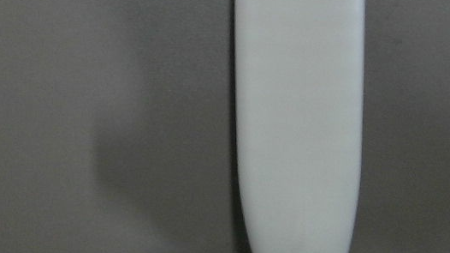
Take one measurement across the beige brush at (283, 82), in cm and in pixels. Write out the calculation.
Physical size ≈ 4.3 cm
Edges: (235, 82), (363, 83)
Size in pixels = √((363 − 235)² + (83 − 82)²) = 128 px
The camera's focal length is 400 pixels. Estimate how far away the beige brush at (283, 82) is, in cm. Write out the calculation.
Distance = focal length × physical size / size in pixels = 400 × 4.3 / 128 = 13.4 cm
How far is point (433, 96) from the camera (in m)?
0.18
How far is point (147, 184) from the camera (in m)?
0.17
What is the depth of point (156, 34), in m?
0.17
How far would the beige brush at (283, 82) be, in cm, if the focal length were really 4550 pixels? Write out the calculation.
Distance = focal length × physical size / size in pixels = 4550 × 4.3 / 128 = 152.9 cm
